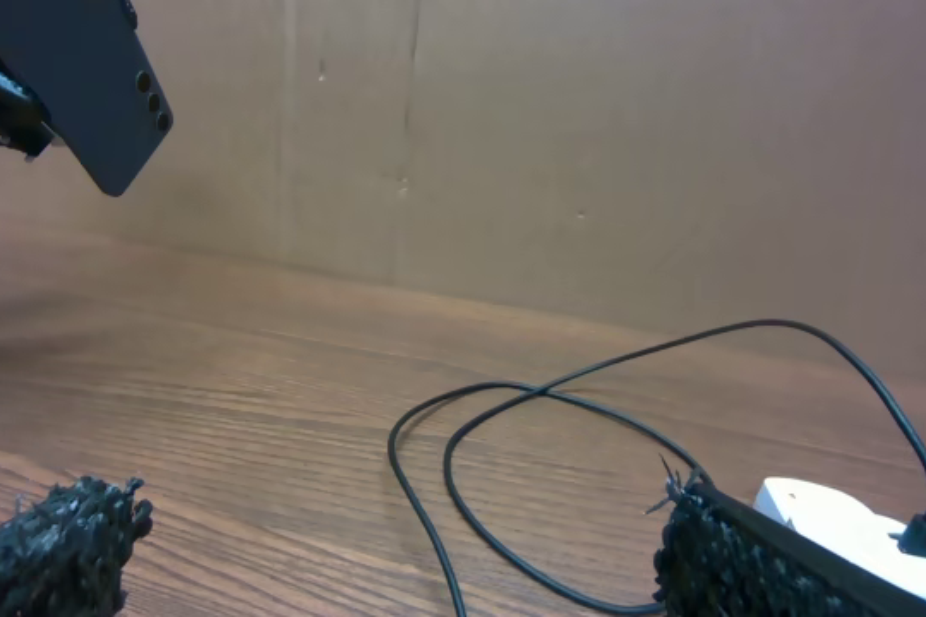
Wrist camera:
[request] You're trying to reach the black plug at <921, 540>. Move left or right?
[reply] Right for the black plug at <921, 540>.
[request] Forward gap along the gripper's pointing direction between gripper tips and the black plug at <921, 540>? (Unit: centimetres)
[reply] About 12.5 centimetres.
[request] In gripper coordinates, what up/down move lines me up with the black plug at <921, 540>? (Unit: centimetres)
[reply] Go 14.2 centimetres down.
